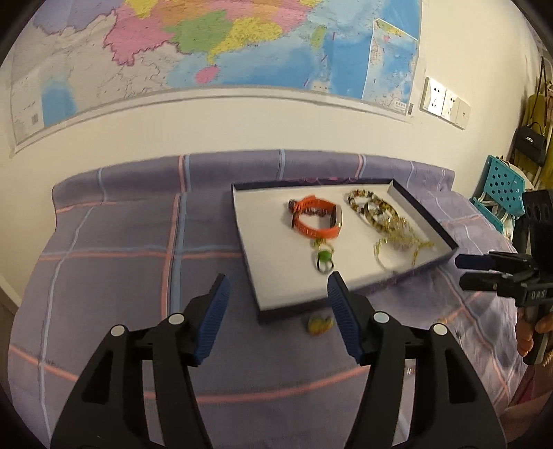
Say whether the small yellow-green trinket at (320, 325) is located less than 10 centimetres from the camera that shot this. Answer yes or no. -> No.
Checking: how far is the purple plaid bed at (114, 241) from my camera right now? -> Approximately 20.7 centimetres.
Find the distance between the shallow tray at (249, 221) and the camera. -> Approximately 26.7 centimetres.
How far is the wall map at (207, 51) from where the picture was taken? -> Approximately 22.7 centimetres.
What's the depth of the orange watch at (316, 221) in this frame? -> Approximately 28.1 centimetres.
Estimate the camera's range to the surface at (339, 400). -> Approximately 11.8 centimetres.
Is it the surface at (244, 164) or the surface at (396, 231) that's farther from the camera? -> The surface at (244, 164).
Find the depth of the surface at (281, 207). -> Approximately 29.5 centimetres.
